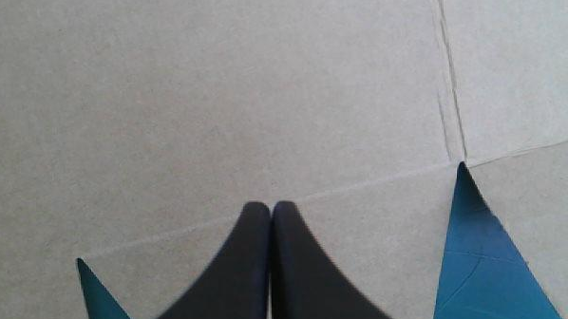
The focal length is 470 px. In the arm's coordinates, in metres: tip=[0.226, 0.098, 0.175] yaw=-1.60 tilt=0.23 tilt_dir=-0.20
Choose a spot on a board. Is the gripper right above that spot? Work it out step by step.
Board: at (198, 49)
Spot straight below the gripper: (257, 154)
Offset right in the image ~ -0.027 m
Offset up in the image ~ 0.047 m
Image right, in the arm's axes = (cos(yaw), sin(yaw)) = (cos(-1.60), sin(-1.60)) = (-0.029, -1.000)
Image up, in the arm's axes = (-sin(yaw), cos(yaw)) = (1.000, -0.029)
Move = offset right * image right + offset up * image up = -0.027 * (-0.029, -1.000) + 0.047 * (1.000, -0.029) = (0.048, 0.026) m
New position = tip + move = (0.226, 0.098) + (0.048, 0.026) = (0.274, 0.124) m
Distance to move = sqrt(0.048**2 + 0.026**2) = 0.055 m
Lined up (within 0.02 m)? 0.055 >= 0.02, so no
